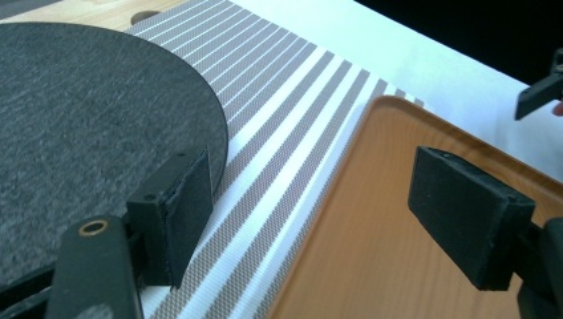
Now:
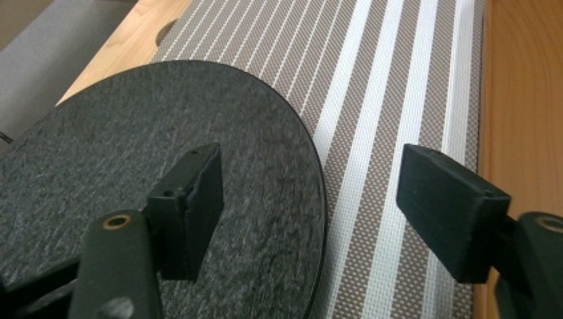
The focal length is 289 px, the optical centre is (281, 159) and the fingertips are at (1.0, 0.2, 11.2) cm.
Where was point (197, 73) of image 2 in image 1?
[162, 58]
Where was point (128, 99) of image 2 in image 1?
[92, 49]
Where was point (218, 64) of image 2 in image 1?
[182, 60]
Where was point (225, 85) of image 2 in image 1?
[180, 77]
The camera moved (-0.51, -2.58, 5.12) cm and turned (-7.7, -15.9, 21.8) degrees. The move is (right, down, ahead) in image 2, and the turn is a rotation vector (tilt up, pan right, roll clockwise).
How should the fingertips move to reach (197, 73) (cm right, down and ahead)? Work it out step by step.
Match in image 1: (162, 58)
Lens distortion: small
Corrected for the turn = (162, 58) rotated by (7.7, 15.9, -21.8) degrees = (209, 60)
Disparity in y = 60 - 73 = -13 px
Pixels from centre = 60 - 159 = -99 px
Depth = (focal length * move down - pixels from centre * move ahead) / disparity = (289 * (-2.58) - (-99) * 5.12) / (-13) = (-745.62 - (-506.88)) / (-13) = -238.74 / (-13) = 18.4 cm
Right of the camera = (x - centre x) * depth / focal length = (197 - 281) * 18.4 / 289 = -5.3 cm
Down from the camera = (y - centre y) * depth / focal length = (73 - 159) * 18.4 / 289 = -5.5 cm
Offset = (right, down, depth) - fingertips = (-5.3, -5.5, 18.4) - (1.0, 0.2, 11.2) = (-6.3, -5.7, 7.2) cm
Between the fingers? no
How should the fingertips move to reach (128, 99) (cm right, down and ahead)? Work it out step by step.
Match in image 1: (92, 49)
Lens distortion: small
Corrected for the turn = (92, 49) rotated by (7.7, 15.9, -21.8) degrees = (155, 80)
Disparity in x = 155 - 128 = 27 px
Pixels from centre = 155 - 281 = -126 px
Depth = (focal length * move right - pixels from centre * move ahead) / disparity = (289 * (-0.51) - (-126) * 5.12) / 27 = (-147.39 - (-645.12)) / 27 = 497.73 / 27 = 18.4 cm
Right of the camera = (x - centre x) * depth / focal length = (128 - 281) * 18.4 / 289 = -9.7 cm
Down from the camera = (y - centre y) * depth / focal length = (99 - 159) * 18.4 / 289 = -3.8 cm
Offset = (right, down, depth) - fingertips = (-9.7, -3.8, 18.4) - (1.0, 0.2, 11.2) = (-10.7, -4.0, 7.2) cm
Between the fingers? no
